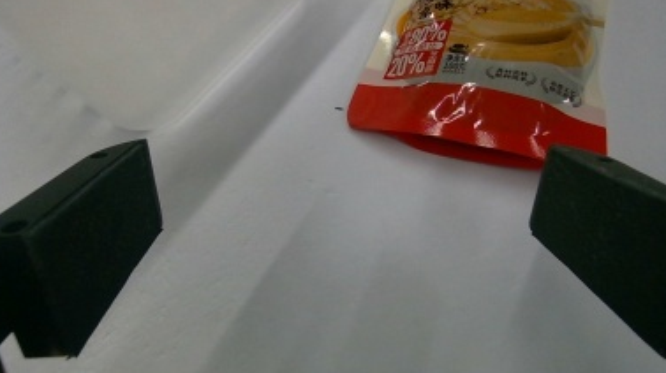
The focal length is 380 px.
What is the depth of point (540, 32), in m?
0.147
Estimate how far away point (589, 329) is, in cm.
11.2
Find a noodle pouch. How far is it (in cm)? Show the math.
Position in the image: (481, 58)
Edges: (369, 58), (596, 61)
Size in the image = √((596 − 369)² + (61 − 58)²) = 227 px
Actual size ≈ 9.1 cm
Depth = focal length × actual size / size in the image = 380 × 9.1 / 227 = 15.2 cm
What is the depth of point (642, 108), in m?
0.146
